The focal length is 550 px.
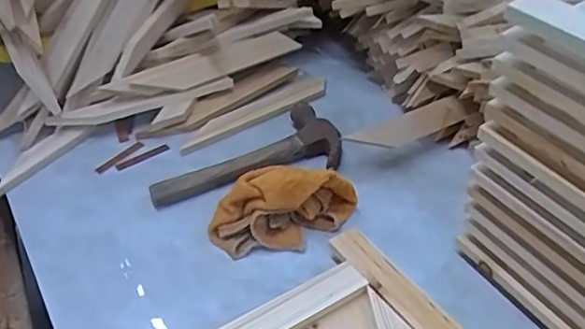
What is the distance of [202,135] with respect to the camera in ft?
1.92

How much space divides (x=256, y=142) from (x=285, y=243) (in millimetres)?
141

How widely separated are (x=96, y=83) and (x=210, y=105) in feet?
0.41

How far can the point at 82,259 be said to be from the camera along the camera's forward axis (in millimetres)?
470

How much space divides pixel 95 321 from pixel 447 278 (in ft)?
0.90

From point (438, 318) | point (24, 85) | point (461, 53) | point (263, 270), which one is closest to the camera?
point (438, 318)

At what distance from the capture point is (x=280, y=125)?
58.4 cm

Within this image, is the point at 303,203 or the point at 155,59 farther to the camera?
the point at 155,59

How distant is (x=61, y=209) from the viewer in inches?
20.54

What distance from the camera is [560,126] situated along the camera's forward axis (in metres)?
0.32

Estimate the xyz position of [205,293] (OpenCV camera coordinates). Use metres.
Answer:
(-0.069, 0.102, 0.435)

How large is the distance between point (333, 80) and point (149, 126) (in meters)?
0.22

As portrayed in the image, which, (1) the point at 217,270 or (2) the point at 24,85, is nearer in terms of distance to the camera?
(1) the point at 217,270

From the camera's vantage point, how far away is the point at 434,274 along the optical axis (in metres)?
0.44

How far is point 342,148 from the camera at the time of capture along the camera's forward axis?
0.54m

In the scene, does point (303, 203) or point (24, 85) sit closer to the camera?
point (303, 203)

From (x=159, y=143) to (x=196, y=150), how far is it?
0.156 feet

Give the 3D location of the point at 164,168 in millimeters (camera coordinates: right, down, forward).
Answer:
(-129, 4, 550)

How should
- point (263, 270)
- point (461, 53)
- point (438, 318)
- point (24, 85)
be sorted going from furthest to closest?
point (24, 85)
point (461, 53)
point (263, 270)
point (438, 318)

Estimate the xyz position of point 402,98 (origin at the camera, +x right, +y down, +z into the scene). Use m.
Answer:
(0.122, -0.073, 0.609)

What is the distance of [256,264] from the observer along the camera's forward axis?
452mm

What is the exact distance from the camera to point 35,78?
0.58 m

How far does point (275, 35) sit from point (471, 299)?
0.38m
